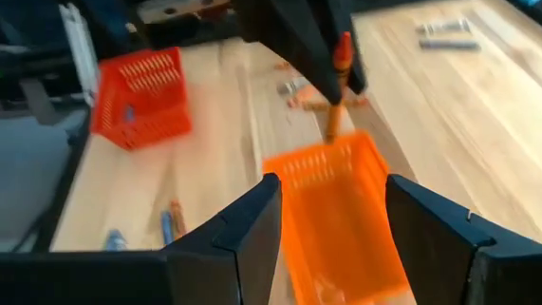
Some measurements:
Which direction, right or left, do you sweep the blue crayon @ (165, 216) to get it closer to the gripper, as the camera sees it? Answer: right
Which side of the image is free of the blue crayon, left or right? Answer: right
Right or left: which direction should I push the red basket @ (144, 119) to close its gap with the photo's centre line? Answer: right
